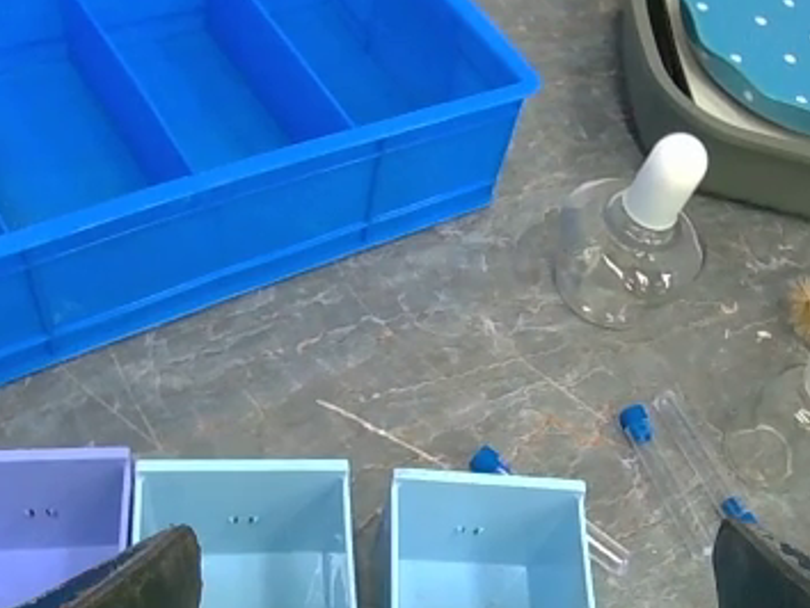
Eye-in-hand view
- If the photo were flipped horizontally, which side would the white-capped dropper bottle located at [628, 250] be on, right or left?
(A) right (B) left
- (B) left
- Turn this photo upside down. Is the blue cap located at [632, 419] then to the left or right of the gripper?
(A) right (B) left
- (B) left
